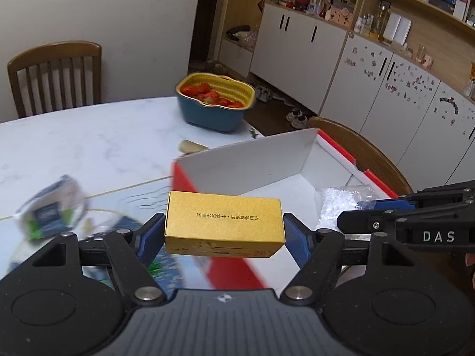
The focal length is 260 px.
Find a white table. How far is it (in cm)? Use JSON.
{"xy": [55, 151], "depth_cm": 42.8}
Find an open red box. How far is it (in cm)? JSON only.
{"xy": [227, 267], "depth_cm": 24.5}
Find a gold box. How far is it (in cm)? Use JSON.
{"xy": [225, 223], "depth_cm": 13.8}
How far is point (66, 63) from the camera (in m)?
0.969
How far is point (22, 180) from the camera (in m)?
0.353
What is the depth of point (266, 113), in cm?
244.3
